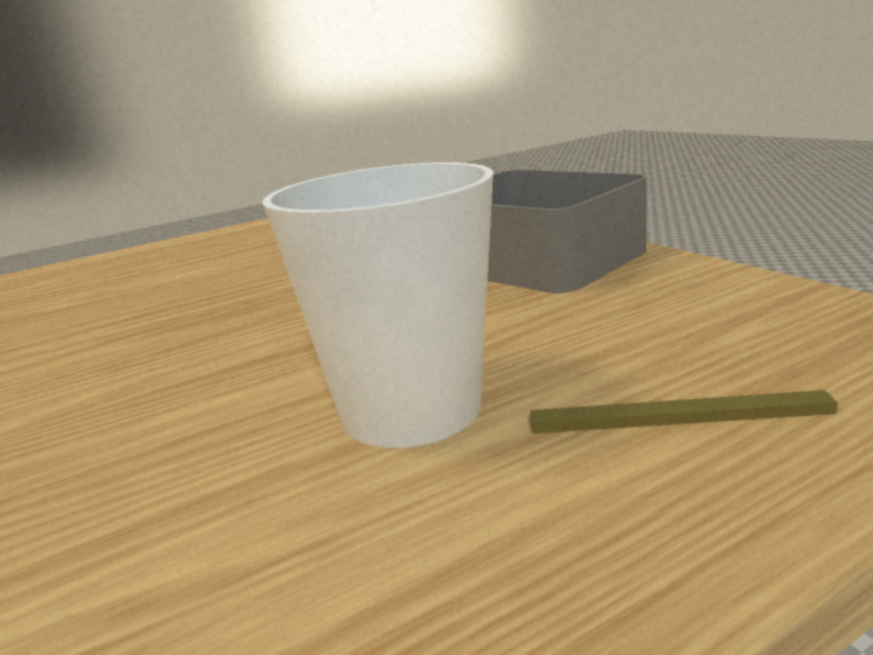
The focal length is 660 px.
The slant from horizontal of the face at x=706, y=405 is 2 deg.
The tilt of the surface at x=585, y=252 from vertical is 0 deg.
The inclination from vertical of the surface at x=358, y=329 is 8 deg.
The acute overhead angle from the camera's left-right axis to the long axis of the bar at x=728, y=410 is 3 deg.
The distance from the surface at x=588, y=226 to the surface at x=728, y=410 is 17.6 cm.
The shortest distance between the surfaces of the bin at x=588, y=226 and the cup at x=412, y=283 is 11.4 cm.
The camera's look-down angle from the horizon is 22 deg.
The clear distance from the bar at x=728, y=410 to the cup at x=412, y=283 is 2.2 cm.
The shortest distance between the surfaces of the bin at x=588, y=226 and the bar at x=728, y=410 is 14.8 cm.
